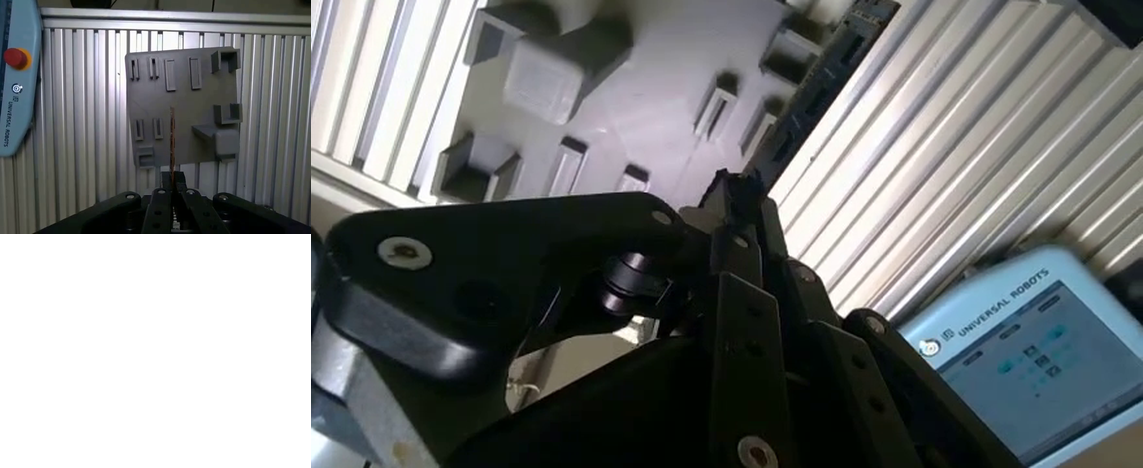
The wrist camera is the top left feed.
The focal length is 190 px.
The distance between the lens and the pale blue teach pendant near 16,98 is 32.0 cm.
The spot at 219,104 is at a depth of 36.2 cm.
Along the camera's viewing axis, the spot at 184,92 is 35.7 cm out.
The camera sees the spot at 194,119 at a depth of 36.2 cm.
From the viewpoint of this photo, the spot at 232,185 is 38.4 cm away.
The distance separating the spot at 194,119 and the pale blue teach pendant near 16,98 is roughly 31.1 cm.
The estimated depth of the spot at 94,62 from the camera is 35.3 cm.
